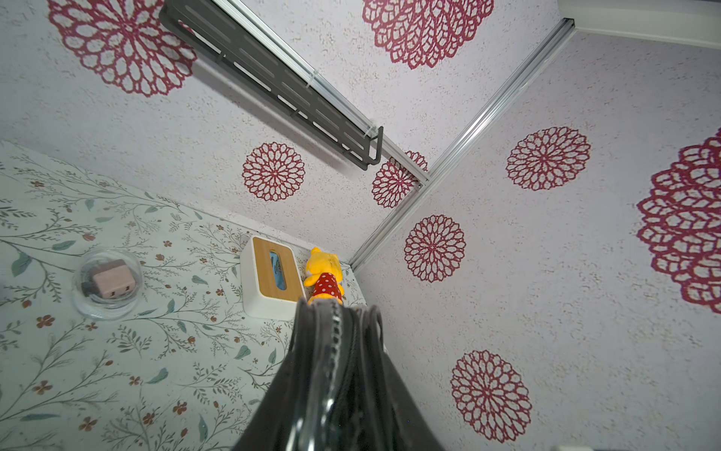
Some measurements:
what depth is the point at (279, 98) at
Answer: Roughly 533 millimetres.
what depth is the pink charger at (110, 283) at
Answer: Roughly 367 millimetres.
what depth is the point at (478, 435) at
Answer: Roughly 596 millimetres.
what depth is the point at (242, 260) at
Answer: Roughly 595 millimetres.
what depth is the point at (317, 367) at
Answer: Roughly 64 millimetres.
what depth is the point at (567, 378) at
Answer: Roughly 520 millimetres.
